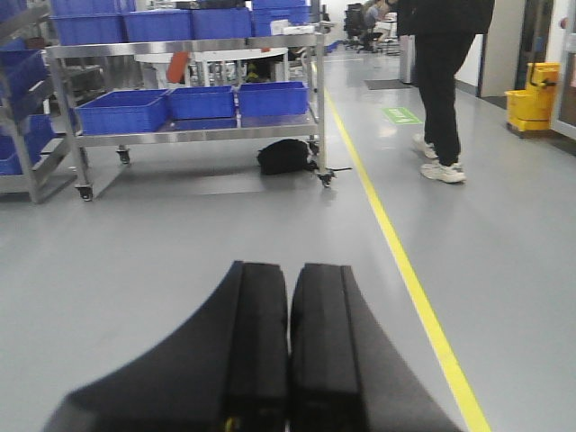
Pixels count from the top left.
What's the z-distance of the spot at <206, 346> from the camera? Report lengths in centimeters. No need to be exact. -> 8 cm
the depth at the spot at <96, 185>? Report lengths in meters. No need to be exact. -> 2.94 m
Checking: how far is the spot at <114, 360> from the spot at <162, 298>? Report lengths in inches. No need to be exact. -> 13 in
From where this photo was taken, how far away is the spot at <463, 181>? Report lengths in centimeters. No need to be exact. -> 272 cm
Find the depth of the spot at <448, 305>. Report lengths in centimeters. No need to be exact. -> 160 cm
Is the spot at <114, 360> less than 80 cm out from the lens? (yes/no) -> No
